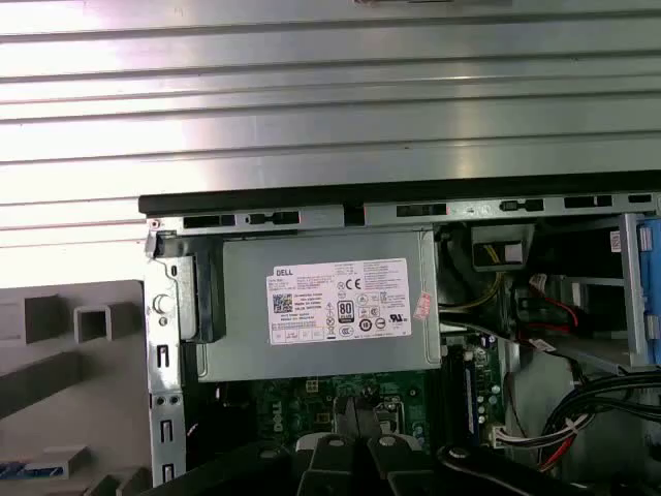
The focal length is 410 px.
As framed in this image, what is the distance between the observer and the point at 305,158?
38.3 centimetres

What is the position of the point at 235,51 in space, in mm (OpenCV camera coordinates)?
(-88, -191, 383)

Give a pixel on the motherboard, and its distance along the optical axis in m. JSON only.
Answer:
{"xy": [310, 397], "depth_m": 0.363}

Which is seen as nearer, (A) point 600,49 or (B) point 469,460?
(B) point 469,460

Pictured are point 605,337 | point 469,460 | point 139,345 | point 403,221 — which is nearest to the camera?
point 469,460

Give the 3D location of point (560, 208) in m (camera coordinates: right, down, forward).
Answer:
(0.125, -0.024, 0.220)

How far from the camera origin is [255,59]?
0.384 meters

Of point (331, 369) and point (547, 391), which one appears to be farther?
point (547, 391)

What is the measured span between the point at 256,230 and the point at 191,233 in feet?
0.111

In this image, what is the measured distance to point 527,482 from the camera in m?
0.086

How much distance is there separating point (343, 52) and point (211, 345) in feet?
0.988

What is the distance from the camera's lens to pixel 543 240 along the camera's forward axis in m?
0.316

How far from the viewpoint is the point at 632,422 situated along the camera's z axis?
0.383 metres

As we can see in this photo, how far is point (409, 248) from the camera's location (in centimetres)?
22.6

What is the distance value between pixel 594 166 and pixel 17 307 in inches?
21.79

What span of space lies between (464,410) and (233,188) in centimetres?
28.7

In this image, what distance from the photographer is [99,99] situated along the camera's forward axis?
38.1 cm

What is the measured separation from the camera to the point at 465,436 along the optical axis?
1.169 feet
